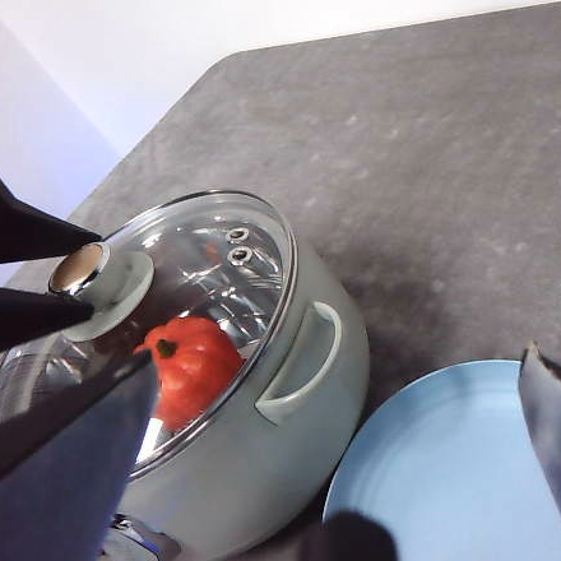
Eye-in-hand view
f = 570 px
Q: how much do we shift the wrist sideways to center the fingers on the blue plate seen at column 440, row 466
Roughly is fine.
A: That's 0.07 metres to the right.
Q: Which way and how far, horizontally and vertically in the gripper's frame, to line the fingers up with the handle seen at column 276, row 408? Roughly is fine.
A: It's 0.03 metres to the left and 0.12 metres down in the gripper's frame.
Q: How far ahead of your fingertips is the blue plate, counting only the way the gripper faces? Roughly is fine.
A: 0.18 metres more.
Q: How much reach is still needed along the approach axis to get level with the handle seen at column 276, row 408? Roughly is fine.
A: Around 0.15 metres to go.
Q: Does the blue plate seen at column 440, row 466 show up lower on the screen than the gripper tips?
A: Yes.
